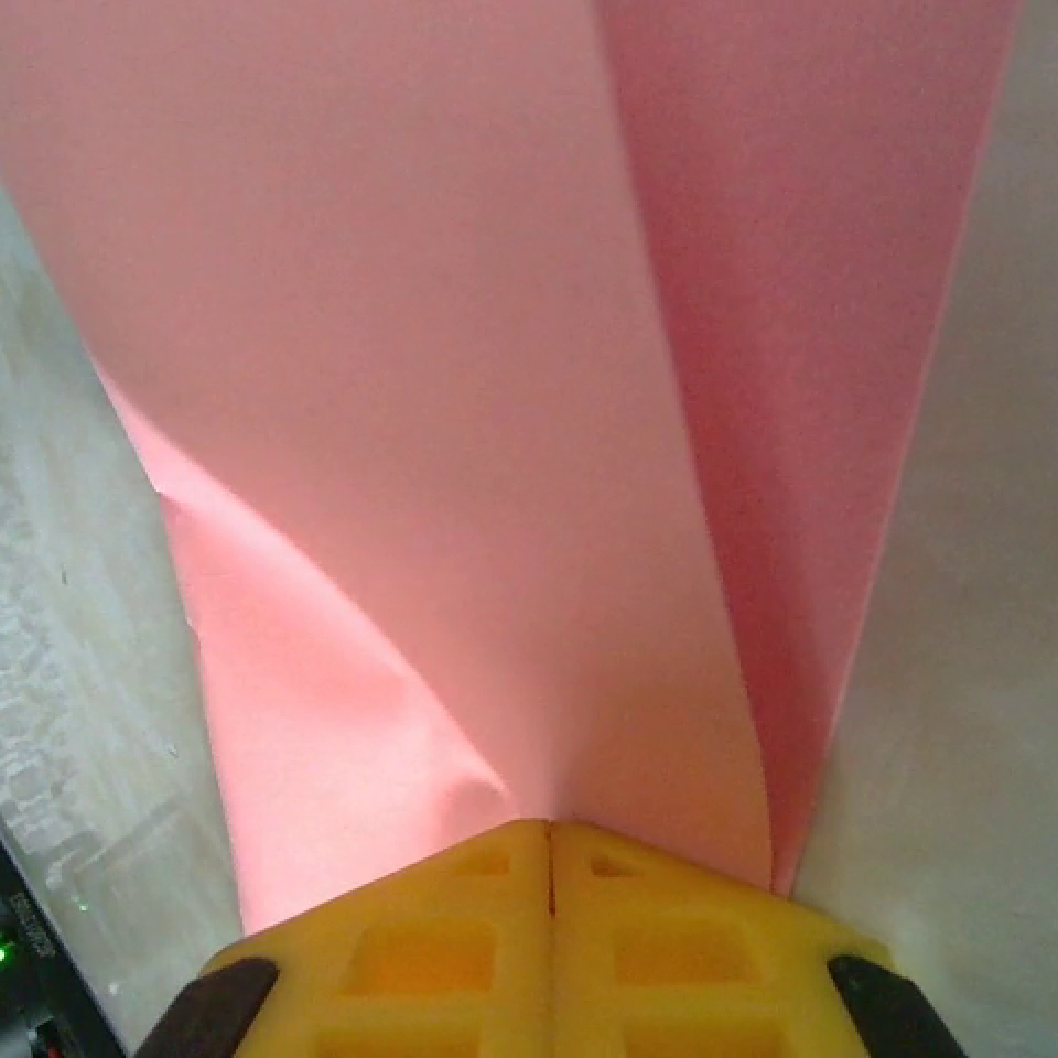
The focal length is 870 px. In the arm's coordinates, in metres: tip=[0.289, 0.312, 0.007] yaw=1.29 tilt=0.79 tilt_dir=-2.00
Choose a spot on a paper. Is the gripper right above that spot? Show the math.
Paper: pixel (459, 397)
Spot straight below the gripper: (556, 863)
Offset right in the image ~ -0.011 m
Offset up in the image ~ 0.050 m
Image right, in the arm's axes = (cos(yaw), sin(yaw)) = (cos(1.29), sin(1.29)) = (0.277, 0.961)
Image up, in the arm's axes = (-sin(yaw), cos(yaw)) = (-0.961, 0.277)
Move = offset right * image right + offset up * image up = -0.011 * (0.277, 0.961) + 0.050 * (-0.961, 0.277) = (-0.051, 0.003) m
Target = tip + move = (0.289, 0.312) + (-0.051, 0.003) = (0.238, 0.315) m
Length of the move = sqrt((-0.051)**2 + 0.003**2) = 0.051 m
Lined up (within 0.02 m)? 0.051 >= 0.02, so no
